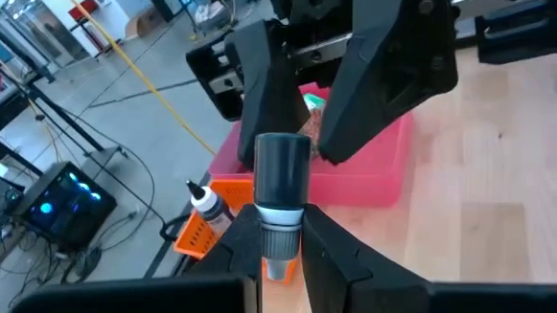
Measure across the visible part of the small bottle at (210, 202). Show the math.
Actual span ≈ 3.0 cm
Opposite edges: (199, 211), (219, 195)
Apparent span = √((219 − 199)² + (211 − 195)²) = 26 px
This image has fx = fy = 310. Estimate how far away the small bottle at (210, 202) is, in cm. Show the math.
Depth = focal length × actual span / apparent span = 310 × 3.0 / 26 = 35.8 cm
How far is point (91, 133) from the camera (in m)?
3.544
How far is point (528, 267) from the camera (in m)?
0.252
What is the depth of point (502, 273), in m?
0.257
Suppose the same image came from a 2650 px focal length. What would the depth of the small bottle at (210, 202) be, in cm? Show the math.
Depth = focal length × actual span / apparent span = 2650 × 3.0 / 26 = 305.8 cm
